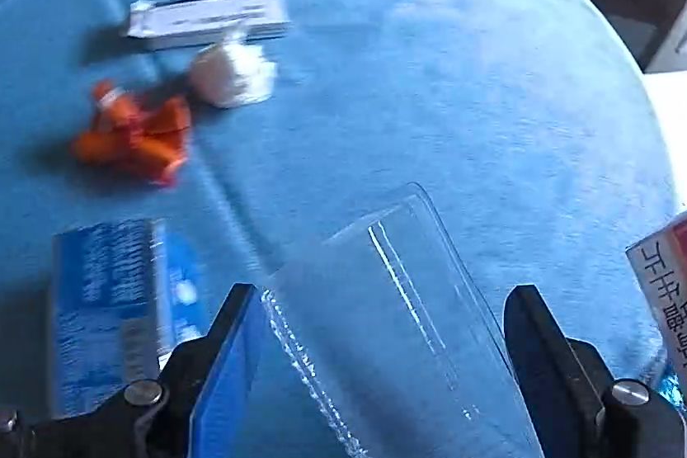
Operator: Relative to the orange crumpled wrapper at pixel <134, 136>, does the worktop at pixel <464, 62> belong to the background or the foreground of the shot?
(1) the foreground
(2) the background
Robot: 2
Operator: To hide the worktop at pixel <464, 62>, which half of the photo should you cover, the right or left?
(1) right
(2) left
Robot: 1
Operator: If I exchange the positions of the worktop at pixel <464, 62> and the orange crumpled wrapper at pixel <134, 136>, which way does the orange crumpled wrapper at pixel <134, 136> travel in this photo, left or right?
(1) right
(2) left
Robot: 1
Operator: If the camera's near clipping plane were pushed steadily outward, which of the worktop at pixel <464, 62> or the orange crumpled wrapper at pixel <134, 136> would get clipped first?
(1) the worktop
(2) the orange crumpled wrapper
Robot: 2
